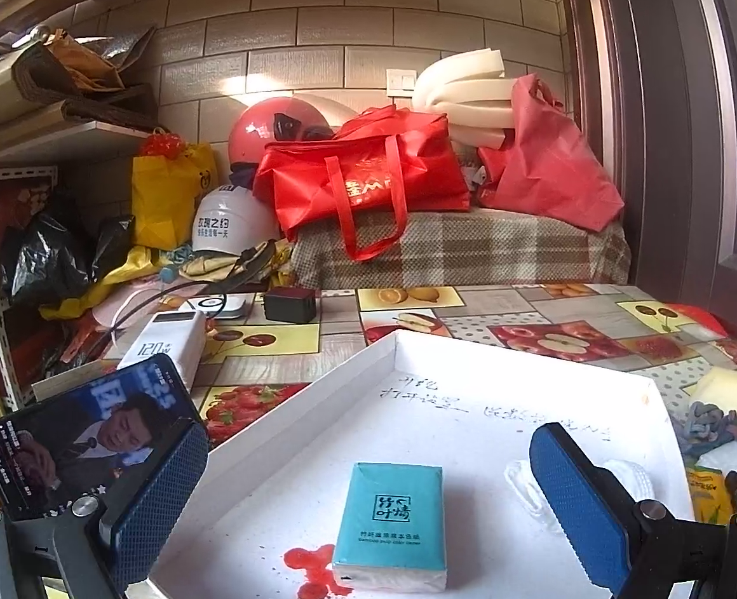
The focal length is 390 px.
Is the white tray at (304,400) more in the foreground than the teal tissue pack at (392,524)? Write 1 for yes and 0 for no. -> 0
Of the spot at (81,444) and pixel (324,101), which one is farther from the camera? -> Pixel (324,101).
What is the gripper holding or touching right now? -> Nothing
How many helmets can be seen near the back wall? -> There are two helmets near the back wall.
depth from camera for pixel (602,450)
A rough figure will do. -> ~24 centimetres.
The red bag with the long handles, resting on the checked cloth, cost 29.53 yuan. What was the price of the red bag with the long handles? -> The red bag with the long handles cost 29.53 yuan.
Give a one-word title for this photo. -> Clutter
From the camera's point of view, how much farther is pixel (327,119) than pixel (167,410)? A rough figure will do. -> ~64 centimetres.
